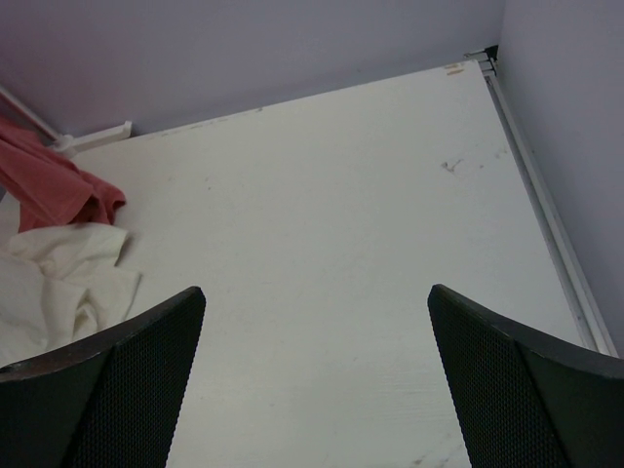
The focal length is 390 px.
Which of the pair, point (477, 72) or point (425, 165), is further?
point (477, 72)

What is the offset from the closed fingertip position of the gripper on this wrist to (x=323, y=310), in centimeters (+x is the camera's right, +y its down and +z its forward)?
(0.6, 8.2, 39.3)

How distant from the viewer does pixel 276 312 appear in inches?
22.05

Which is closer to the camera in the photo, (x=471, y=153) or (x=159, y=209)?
(x=471, y=153)

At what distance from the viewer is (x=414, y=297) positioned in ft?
1.694

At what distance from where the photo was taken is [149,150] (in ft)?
2.802

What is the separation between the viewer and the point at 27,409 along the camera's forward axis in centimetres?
6.1

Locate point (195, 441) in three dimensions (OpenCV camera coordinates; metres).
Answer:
(-0.161, 0.261, 0.493)

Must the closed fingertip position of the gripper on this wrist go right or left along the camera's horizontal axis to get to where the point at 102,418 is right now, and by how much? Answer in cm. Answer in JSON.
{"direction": "left", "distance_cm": 4.5}

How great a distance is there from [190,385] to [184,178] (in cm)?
41.5

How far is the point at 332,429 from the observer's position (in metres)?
0.458

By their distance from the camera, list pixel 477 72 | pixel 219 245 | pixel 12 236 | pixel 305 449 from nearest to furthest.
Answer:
pixel 305 449, pixel 219 245, pixel 477 72, pixel 12 236

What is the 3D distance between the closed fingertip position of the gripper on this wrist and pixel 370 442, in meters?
0.367

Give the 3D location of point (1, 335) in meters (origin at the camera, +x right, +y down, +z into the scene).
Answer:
(-0.569, 0.171, 0.677)

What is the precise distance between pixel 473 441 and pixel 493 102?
68.0 centimetres

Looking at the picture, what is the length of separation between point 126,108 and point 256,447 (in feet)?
2.562

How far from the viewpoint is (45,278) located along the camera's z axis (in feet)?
2.207

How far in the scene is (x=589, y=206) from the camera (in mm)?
473

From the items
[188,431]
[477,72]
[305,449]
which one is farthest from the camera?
[477,72]

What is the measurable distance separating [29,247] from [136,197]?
0.224 m

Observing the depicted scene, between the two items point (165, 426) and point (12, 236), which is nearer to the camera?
point (165, 426)

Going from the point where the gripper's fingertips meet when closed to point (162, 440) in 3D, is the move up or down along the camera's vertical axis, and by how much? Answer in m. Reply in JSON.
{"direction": "down", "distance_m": 0.041}

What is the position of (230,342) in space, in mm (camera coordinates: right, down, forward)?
(-129, 148, 553)

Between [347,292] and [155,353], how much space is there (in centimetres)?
45.0

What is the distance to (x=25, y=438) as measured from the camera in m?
0.061

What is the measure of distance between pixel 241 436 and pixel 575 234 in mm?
511

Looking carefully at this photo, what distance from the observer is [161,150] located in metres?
0.842
